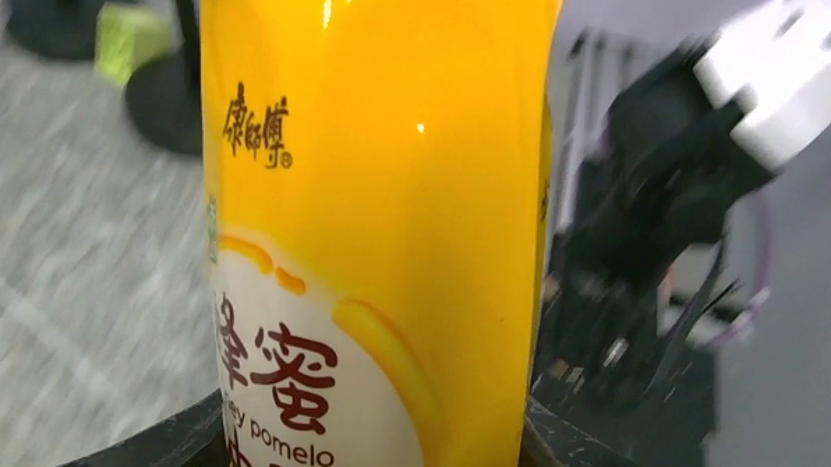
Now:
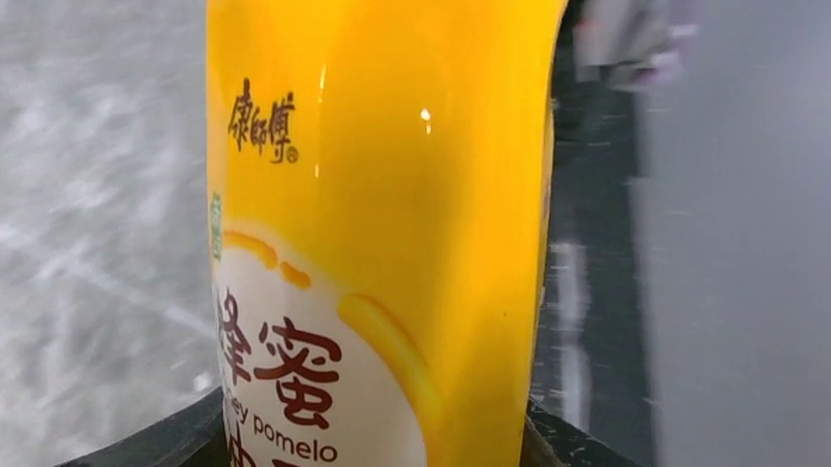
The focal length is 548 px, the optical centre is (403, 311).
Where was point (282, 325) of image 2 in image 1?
moved
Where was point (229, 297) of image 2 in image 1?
moved
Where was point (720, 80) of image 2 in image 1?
[804, 348]
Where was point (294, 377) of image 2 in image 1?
moved
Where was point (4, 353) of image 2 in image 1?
out of view
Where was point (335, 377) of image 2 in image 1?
moved
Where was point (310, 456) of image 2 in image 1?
moved
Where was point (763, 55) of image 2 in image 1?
out of view
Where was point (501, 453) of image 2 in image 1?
on the gripper
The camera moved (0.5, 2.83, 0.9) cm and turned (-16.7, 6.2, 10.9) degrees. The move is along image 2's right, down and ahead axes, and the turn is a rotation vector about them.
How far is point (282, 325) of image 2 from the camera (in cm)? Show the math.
Match in image 1: it moved, so can't triangulate
Depth by eye ≈ 6.7 cm
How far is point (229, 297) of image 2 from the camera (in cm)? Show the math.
Match in image 1: it moved, so can't triangulate
Depth by eye ≈ 7.2 cm
